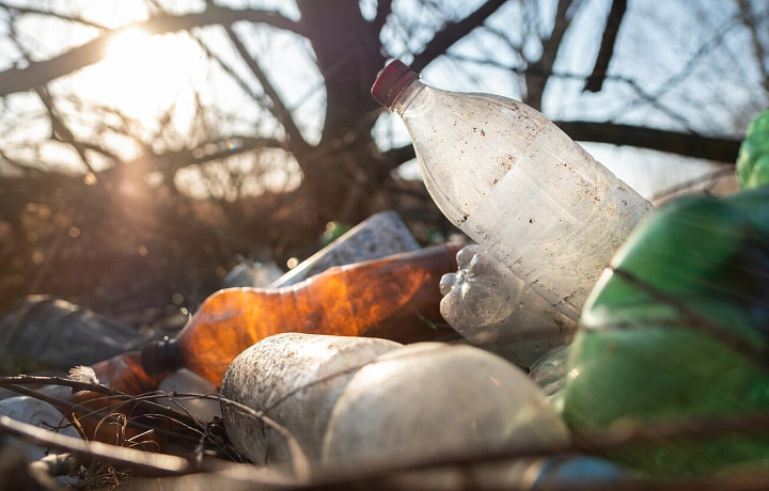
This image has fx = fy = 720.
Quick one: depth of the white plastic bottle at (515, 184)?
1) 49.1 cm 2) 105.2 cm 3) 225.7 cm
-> 1
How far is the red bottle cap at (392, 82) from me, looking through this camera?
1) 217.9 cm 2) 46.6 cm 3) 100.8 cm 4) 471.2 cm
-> 2
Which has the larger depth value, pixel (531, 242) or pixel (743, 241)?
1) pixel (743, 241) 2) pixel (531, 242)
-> 2
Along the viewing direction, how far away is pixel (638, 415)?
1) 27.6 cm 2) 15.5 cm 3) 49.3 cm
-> 1
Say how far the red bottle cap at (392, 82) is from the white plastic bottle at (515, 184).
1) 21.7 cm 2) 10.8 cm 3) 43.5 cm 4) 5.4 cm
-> 2
